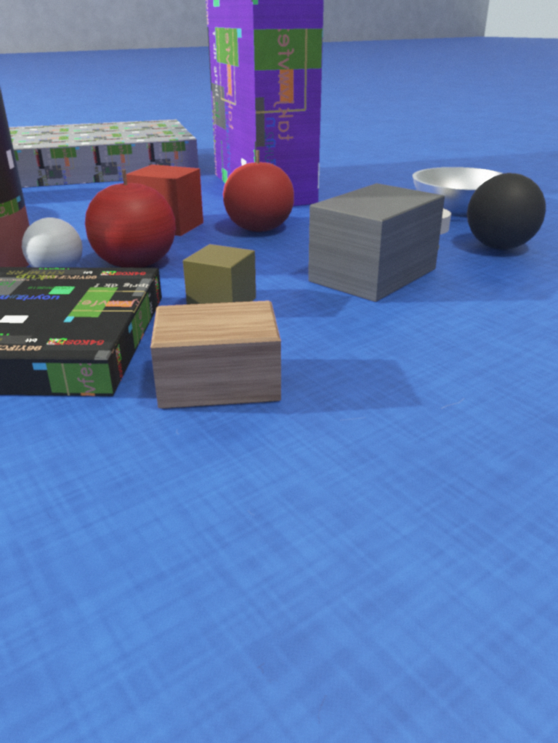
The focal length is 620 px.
[request] What's the range from the camera to the point at (467, 591) (inches)?
[reply] Roughly 8 inches.
[request] How far is the ball located at (506, 211) from where the picture was taken (inches)?
[reply] Maybe 18 inches.
[request] Range to the point at (201, 95) (inches)?
[reply] Estimated at 56 inches.
[request] Tell me by how much the point at (167, 66) is farther from the camera than the cube located at (220, 276). I need it in inches.
[reply] Close to 74 inches.
